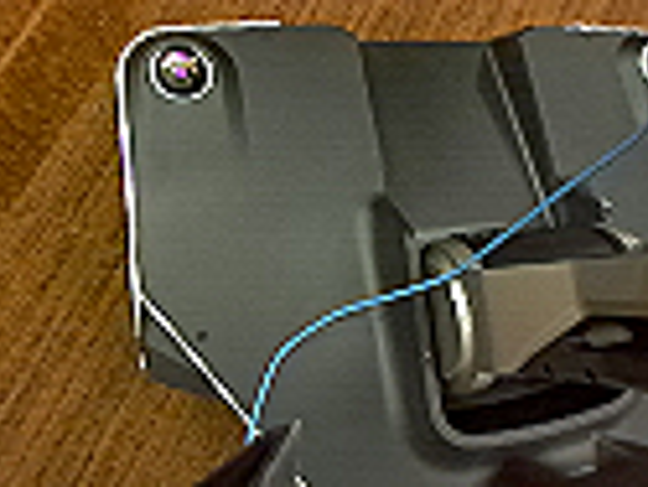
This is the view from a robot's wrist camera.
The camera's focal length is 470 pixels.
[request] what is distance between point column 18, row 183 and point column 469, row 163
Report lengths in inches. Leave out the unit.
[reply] 23.5
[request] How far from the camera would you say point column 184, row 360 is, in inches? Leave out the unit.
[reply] 15.7
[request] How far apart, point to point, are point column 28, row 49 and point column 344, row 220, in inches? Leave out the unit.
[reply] 21.7
